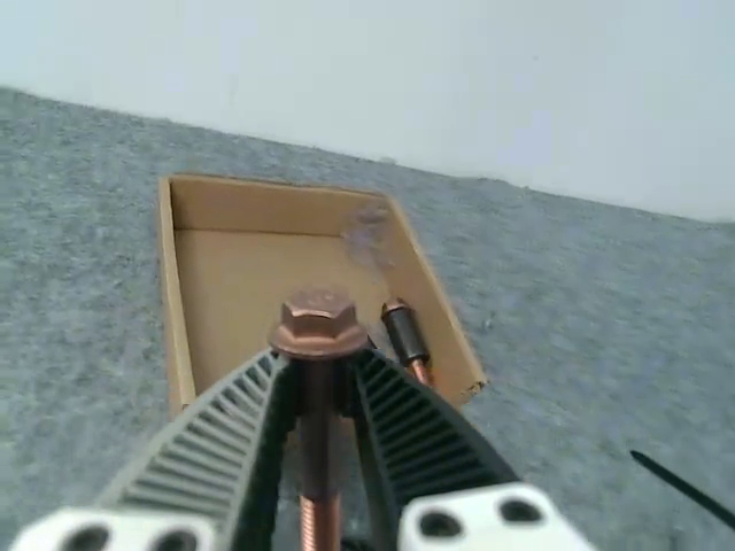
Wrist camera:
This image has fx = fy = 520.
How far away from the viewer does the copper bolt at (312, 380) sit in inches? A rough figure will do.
5 in.
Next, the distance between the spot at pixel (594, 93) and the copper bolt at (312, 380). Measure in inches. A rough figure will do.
21 in.
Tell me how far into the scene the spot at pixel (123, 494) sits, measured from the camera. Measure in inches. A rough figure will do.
3 in.
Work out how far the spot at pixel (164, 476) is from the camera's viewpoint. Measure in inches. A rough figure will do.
3 in.
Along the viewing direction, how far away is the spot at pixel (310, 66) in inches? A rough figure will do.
19 in.
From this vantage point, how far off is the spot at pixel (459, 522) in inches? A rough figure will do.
3 in.
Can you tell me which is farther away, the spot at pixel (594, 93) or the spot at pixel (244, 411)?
The spot at pixel (594, 93).
